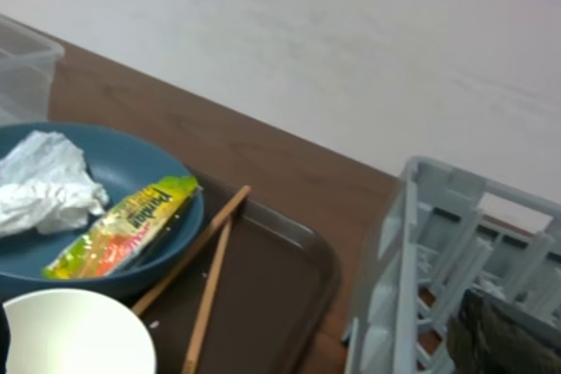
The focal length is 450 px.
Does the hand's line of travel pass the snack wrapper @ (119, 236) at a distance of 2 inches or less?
No
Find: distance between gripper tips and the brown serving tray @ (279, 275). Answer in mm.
285 millimetres in a straight line.
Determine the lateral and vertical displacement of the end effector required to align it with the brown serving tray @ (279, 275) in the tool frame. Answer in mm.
Move 46 millimetres to the right and 164 millimetres down.
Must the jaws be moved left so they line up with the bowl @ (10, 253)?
Yes
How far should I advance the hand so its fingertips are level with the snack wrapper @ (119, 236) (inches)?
Estimated 8.2 inches.
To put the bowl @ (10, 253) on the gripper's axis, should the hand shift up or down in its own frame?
To aim directly at the bowl @ (10, 253), the end effector must shift, in its own frame, down.
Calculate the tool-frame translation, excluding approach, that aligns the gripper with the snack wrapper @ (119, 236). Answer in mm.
The sideways and vertical offset from the gripper's axis to the snack wrapper @ (119, 236) is 76 millimetres to the left and 113 millimetres down.
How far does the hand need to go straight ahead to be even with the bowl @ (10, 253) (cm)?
I'd say 19.3 centimetres.
